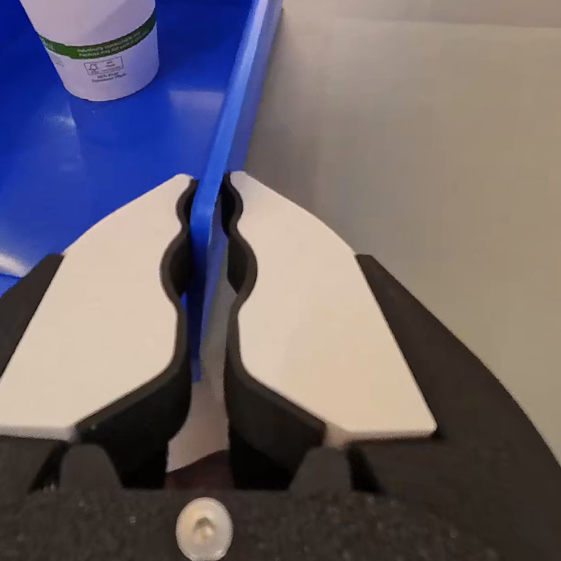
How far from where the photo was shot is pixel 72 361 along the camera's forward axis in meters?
0.071

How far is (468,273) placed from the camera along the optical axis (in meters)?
0.209

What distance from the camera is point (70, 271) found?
0.085m

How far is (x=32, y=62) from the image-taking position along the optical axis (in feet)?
0.873

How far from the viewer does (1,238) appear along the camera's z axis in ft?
0.668

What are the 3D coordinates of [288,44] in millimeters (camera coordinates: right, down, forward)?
(5, -158, 285)

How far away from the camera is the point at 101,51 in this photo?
21.8 centimetres

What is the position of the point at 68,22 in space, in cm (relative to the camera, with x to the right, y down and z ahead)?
(-10.6, -13.0, 19.9)

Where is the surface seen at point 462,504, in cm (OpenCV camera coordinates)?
(2.1, 2.6, 6.4)

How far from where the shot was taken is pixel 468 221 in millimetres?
221

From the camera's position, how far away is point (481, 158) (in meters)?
0.238

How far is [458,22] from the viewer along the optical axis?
292 mm
